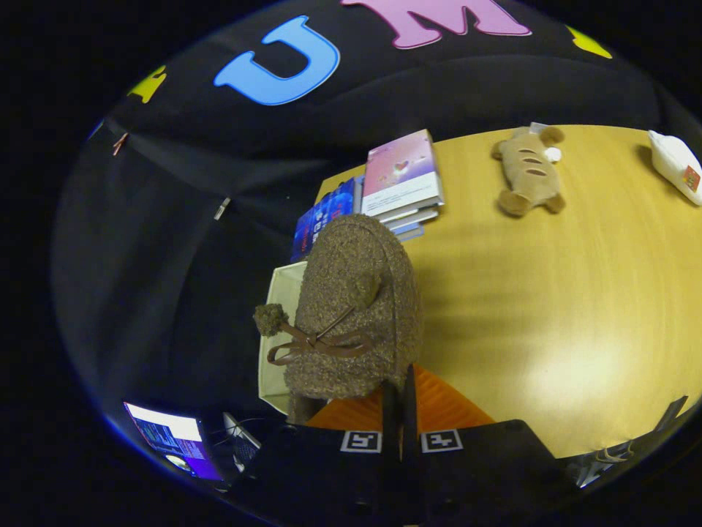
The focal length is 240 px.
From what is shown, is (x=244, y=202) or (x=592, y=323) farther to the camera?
(x=244, y=202)

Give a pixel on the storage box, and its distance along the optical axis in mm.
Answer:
(272, 379), 381 mm

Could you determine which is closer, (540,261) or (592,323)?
(592,323)

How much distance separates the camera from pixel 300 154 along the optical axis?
2.651 feet

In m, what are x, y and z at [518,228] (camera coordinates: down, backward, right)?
(-0.075, -0.336, 0.284)

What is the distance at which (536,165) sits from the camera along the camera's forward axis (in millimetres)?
288

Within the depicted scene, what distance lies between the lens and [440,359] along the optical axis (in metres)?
0.347

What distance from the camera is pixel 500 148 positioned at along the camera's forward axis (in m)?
0.372

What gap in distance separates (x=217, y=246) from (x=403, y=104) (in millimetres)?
915

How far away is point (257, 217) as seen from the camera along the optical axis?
3.463ft

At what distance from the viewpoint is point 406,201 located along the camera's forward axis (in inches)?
15.72

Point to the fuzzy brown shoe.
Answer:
(355, 310)

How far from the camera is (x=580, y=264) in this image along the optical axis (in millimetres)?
238

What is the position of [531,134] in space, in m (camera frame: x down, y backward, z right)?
(-0.313, -0.311, 0.337)

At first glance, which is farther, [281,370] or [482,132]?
[482,132]

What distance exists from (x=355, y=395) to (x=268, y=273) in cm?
101.4

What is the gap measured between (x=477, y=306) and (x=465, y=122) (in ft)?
1.884

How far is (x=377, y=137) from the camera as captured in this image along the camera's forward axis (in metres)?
0.666

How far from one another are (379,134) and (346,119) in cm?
12.0
